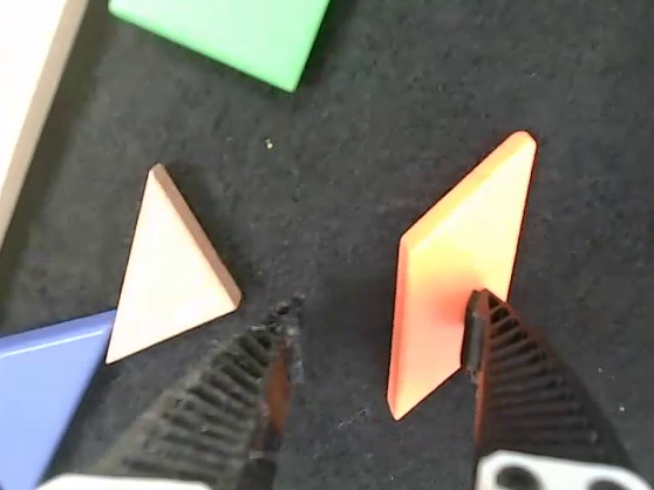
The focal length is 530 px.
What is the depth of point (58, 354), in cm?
12.4
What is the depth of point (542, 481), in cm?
7.5
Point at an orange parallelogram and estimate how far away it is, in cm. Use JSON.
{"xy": [461, 263], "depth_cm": 12.1}
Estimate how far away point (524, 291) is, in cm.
13.2
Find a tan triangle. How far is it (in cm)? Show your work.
Pixel: (168, 267)
Edge pixels: (127, 262), (240, 288)
Span in the image = √((240 - 127)² + (288 - 262)²) = 116 px
Physical span ≈ 2.5 cm
Depth = focal length × physical span / span in the image = 530 × 2.5 / 116 = 11.4 cm
